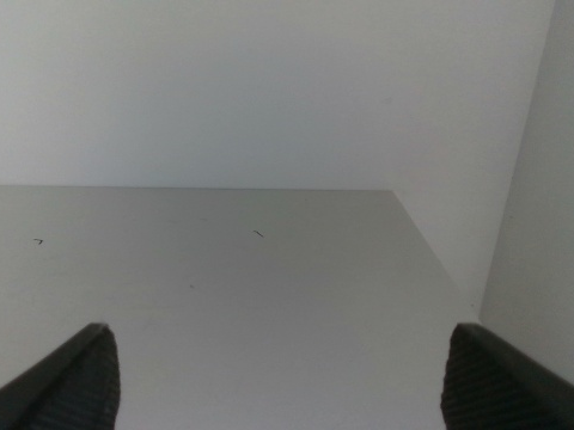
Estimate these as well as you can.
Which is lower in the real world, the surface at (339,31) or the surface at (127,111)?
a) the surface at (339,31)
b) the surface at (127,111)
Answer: b
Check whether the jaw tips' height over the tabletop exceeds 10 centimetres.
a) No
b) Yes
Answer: b
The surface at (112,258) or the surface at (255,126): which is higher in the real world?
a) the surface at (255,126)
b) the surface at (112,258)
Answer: a
